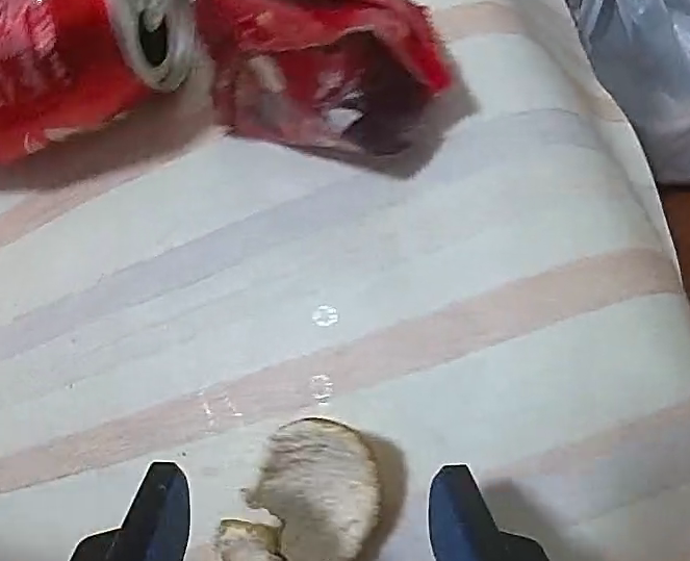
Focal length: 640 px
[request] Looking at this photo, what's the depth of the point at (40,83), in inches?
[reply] 6 in or so.
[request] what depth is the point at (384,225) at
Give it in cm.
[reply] Approximately 16 cm.
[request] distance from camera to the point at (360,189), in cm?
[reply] Somewhere near 17 cm.
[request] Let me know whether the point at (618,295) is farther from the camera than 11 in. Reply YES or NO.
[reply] NO
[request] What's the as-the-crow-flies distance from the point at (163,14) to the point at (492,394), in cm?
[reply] I get 14 cm.
